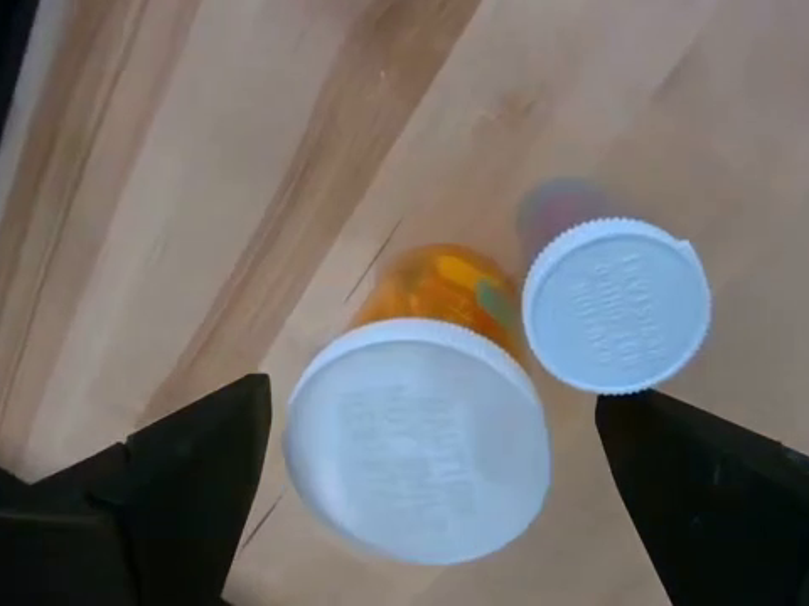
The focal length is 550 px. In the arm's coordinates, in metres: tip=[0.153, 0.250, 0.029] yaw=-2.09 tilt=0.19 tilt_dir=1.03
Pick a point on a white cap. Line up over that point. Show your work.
White cap: at (418, 441)
Going straight down, the gripper lands at: (446, 402)
Error right in the picture ≈ -0.003 m
Error up in the picture ≈ 0.001 m
Picture right, in the arm's axes = (cos(yaw), sin(yaw)) = (cos(-2.09), sin(-2.09)) = (-0.496, -0.868)
Picture up, in the arm's axes = (-sin(yaw), cos(yaw)) = (0.868, -0.496)
Move = error right × picture right + error up × picture up = -0.003 × (-0.496, -0.868) + 0.001 × (0.868, -0.496) = (0.002, 0.002) m
New position = tip + move = (0.153, 0.250) + (0.002, 0.002) = (0.155, 0.252) m
Distance to move = √(0.002² + 0.002²) = 0.003 m
Already lined up (within 0.02 m)? 0.003 < 0.02, so yes
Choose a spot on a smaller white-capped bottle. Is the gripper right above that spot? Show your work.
Smaller white-capped bottle: at (616, 307)
Going straight down, the gripper lands at: (446, 402)
Error right in the picture ≈ 0.025 m
Error up in the picture ≈ 0.029 m
Picture right, in the arm's axes = (cos(yaw), sin(yaw)) = (cos(-2.09), sin(-2.09)) = (-0.496, -0.868)
Picture up, in the arm's axes = (-sin(yaw), cos(yaw)) = (0.868, -0.496)
Move = error right × picture right + error up × picture up = 0.025 × (-0.496, -0.868) + 0.029 × (0.868, -0.496) = (0.013, -0.036) m
New position = tip + move = (0.153, 0.250) + (0.013, -0.036) = (0.166, 0.214) m
Distance to move = √(0.013² + (-0.036)²) = 0.038 m
Lined up (within 0.02 m)? 0.038 ≥ 0.02, so no
